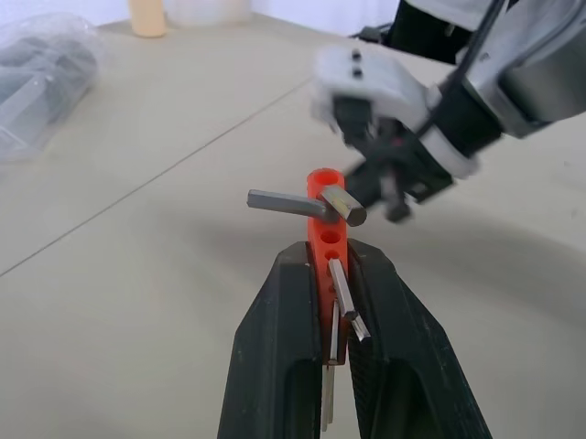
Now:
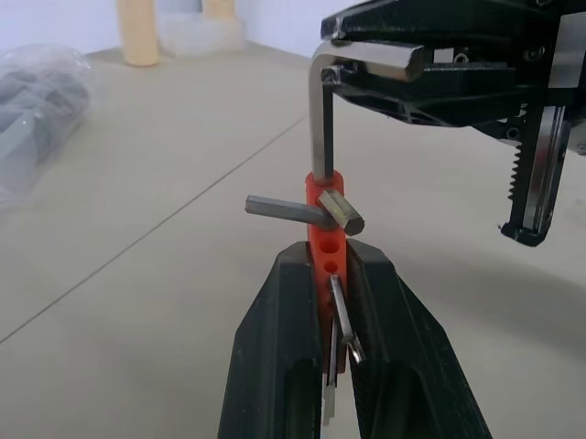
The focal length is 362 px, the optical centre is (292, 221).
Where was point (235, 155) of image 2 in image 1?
[232, 118]
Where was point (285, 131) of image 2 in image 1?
[282, 97]
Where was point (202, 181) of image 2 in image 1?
[199, 140]
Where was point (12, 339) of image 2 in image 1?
[25, 264]
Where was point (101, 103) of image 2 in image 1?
[109, 71]
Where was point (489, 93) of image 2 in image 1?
moved
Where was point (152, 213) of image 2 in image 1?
[150, 166]
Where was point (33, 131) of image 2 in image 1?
[44, 92]
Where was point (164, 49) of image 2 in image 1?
[172, 21]
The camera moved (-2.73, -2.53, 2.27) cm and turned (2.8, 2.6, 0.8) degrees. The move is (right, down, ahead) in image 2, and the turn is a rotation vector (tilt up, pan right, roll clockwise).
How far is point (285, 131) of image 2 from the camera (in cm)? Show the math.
Match in image 1: (282, 97)
Lens distortion: small
Without the rotation = (282, 97) rotated by (-2.8, -2.6, -0.8) degrees = (264, 116)
Shift in x = 264 - 285 = -21 px
Pixels from centre = 264 - 292 = -28 px
Depth = (focal length * move right - pixels from centre * move ahead) / shift = (362 * (-2.73) - (-28) * 2.27) / (-21) = (-988.26 - (-63.56)) / (-21) = -924.7 / (-21) = 44.0 cm
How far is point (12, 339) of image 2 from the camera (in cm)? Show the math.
Match in image 1: (25, 264)
Lens distortion: small
Without the rotation = (25, 264) rotated by (-2.8, -2.6, -0.8) degrees = (-3, 288)
Shift in y = 288 - 339 = -51 px
Pixels from centre = 288 - 221 = 67 px
Depth = (focal length * move down - pixels from centre * move ahead) / shift = (362 * (-2.53) - 67 * 2.27) / (-51) = (-915.86 - 152.09) / (-51) = -1067.95 / (-51) = 20.9 cm
